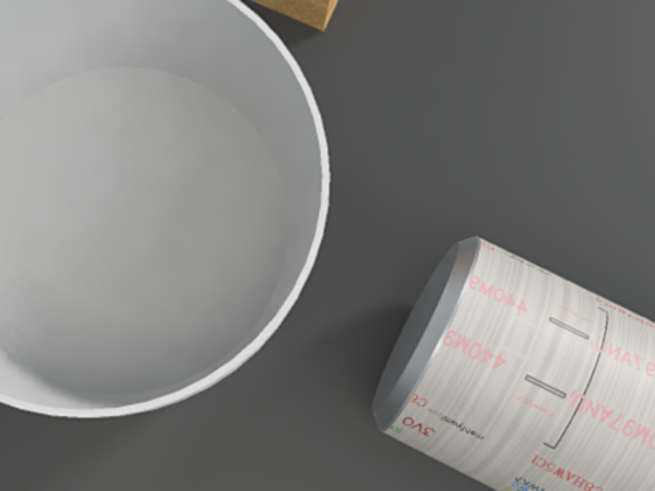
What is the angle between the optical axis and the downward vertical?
About 11°.
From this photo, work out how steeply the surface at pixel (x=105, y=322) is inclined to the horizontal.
About 0°.
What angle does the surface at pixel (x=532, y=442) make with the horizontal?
About 34°.
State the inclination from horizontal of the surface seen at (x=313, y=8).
About 90°.
